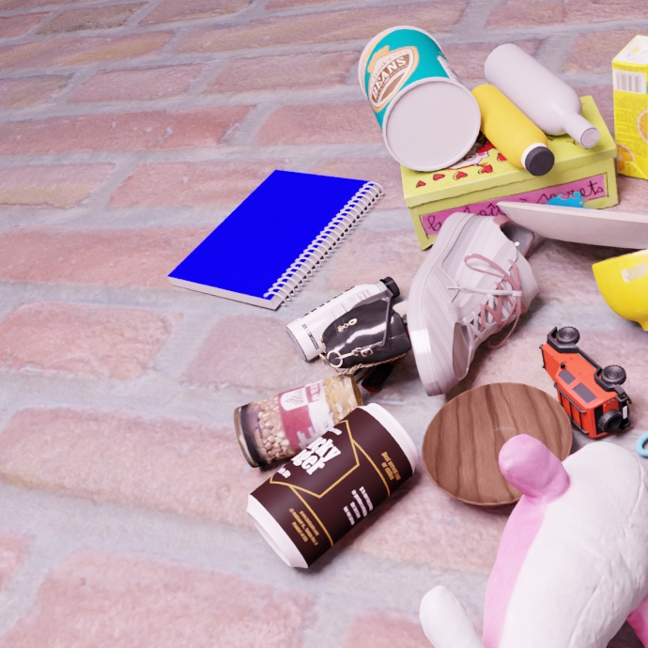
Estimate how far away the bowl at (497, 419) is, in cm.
68.4
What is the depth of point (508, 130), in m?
0.848
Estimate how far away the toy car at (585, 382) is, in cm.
70.1
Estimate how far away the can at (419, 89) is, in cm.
90.7
